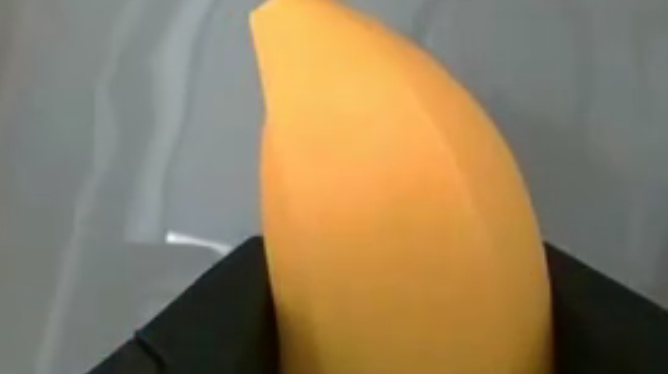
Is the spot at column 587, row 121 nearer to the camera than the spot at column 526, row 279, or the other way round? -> spot at column 526, row 279
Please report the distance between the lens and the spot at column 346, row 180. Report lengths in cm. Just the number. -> 9.0
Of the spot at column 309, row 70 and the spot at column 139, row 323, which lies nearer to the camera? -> spot at column 309, row 70
